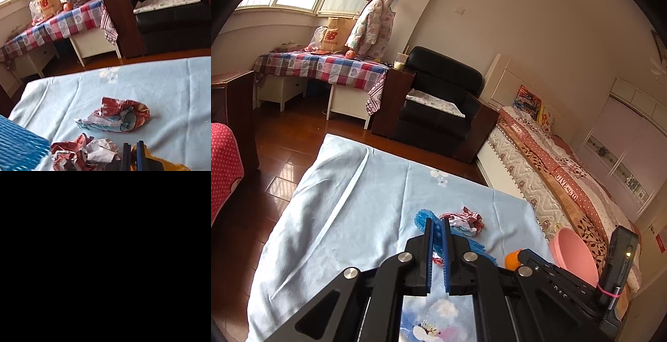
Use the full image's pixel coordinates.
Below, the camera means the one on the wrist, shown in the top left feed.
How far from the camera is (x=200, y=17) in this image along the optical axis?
3.339ft

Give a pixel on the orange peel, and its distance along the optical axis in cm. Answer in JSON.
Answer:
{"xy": [174, 169], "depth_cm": 12.0}

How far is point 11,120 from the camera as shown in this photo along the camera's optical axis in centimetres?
34.6

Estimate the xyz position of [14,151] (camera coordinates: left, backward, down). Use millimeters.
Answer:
(80, -128, 53)

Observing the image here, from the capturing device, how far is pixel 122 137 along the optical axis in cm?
21.6

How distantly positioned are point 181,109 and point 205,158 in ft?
0.256

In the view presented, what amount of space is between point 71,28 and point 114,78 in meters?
1.191

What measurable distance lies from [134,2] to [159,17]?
0.239m

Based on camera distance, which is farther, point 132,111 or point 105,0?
point 105,0

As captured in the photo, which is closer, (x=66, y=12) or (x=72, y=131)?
(x=72, y=131)

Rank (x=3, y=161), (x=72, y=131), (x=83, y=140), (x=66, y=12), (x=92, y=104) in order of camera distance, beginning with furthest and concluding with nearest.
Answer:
(x=66, y=12) > (x=92, y=104) > (x=72, y=131) > (x=83, y=140) > (x=3, y=161)

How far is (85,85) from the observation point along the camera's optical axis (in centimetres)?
34.0

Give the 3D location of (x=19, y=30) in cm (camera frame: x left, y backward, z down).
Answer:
(99.0, -176.4, -63.0)

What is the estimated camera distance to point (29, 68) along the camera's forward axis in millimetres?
1769

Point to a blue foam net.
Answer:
[9, 145]

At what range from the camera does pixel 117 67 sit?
332 mm

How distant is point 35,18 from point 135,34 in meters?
1.141

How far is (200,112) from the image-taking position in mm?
197

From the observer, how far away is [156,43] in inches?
48.72
